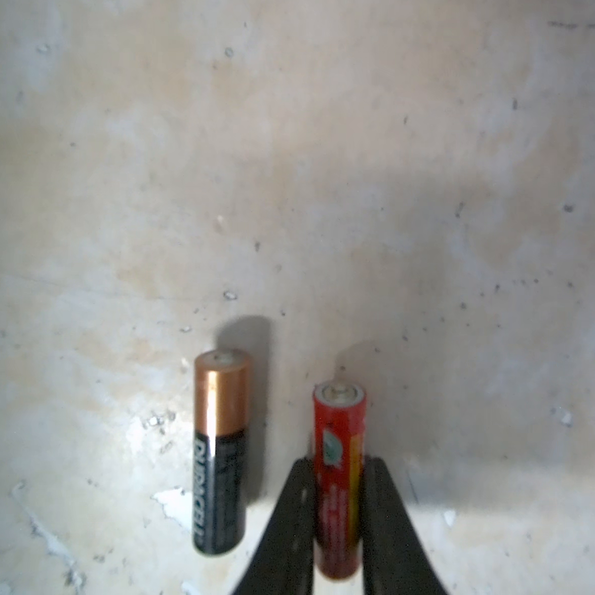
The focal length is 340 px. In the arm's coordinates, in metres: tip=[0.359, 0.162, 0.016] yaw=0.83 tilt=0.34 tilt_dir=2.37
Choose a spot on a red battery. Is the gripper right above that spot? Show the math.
Red battery: at (339, 397)
Where the gripper would land: (339, 483)
Gap right in the picture ≈ -0.002 m
Gap up in the picture ≈ 0.028 m
Picture right, in the arm's axes = (cos(yaw), sin(yaw)) = (cos(0.83), sin(0.83)) = (0.675, 0.738)
Picture up, in the arm's axes = (-sin(yaw), cos(yaw)) = (-0.738, 0.675)
Move = gap right * picture right + gap up * picture up = -0.002 * (0.675, 0.738) + 0.028 * (-0.738, 0.675) = (-0.022, 0.017) m
Target = tip + move = (0.359, 0.162) + (-0.022, 0.017) = (0.337, 0.179) m
Distance to move = sqrt((-0.022)^2 + 0.017^2) = 0.028 m
Lined up (within 0.02 m)? 0.028 >= 0.02, so no
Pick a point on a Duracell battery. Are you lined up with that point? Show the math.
Duracell battery: at (224, 365)
Where the gripper would land: (339, 483)
Gap right in the picture ≈ -0.029 m
Gap up in the picture ≈ 0.035 m
Picture right, in the arm's axes = (cos(yaw), sin(yaw)) = (cos(0.83), sin(0.83)) = (0.675, 0.738)
Picture up, in the arm's axes = (-sin(yaw), cos(yaw)) = (-0.738, 0.675)
Move = gap right * picture right + gap up * picture up = -0.029 * (0.675, 0.738) + 0.035 * (-0.738, 0.675) = (-0.045, 0.002) m
Target = tip + move = (0.359, 0.162) + (-0.045, 0.002) = (0.314, 0.164) m
Distance to move = sqrt((-0.045)^2 + 0.002^2) = 0.045 m
Lined up (within 0.02 m)? 0.045 >= 0.02, so no
